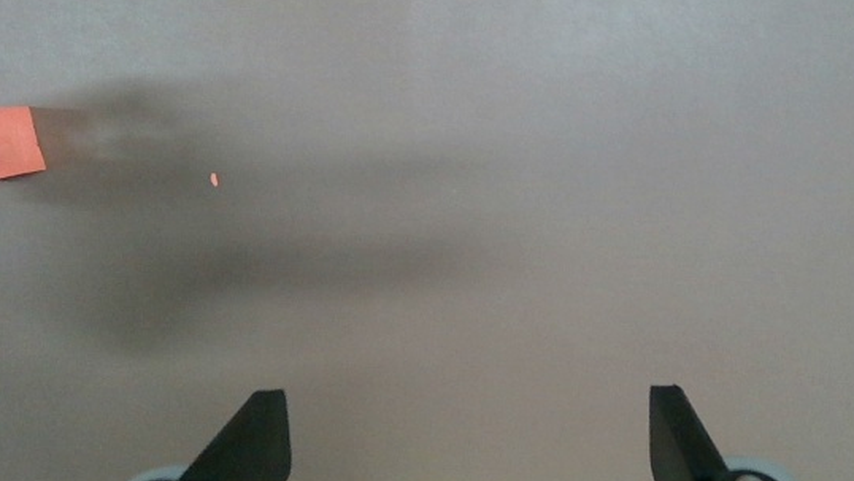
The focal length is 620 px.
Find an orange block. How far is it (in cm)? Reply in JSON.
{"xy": [21, 157], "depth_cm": 57.6}
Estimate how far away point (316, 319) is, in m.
0.62
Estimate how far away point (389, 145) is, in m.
0.59
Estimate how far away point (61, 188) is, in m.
0.59
